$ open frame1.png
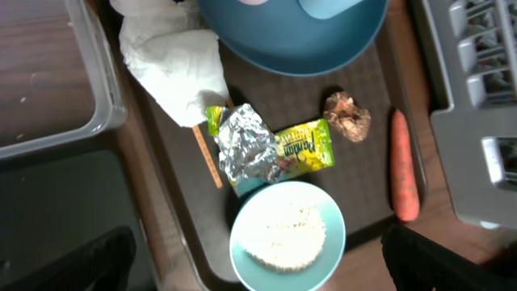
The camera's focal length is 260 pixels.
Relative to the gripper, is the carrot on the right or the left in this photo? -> right
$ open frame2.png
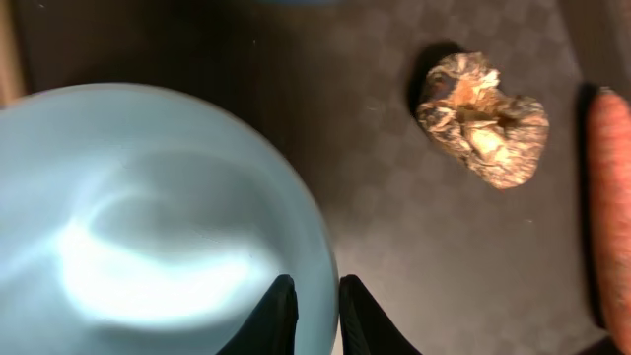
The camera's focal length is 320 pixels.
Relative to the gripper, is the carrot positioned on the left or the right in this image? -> right
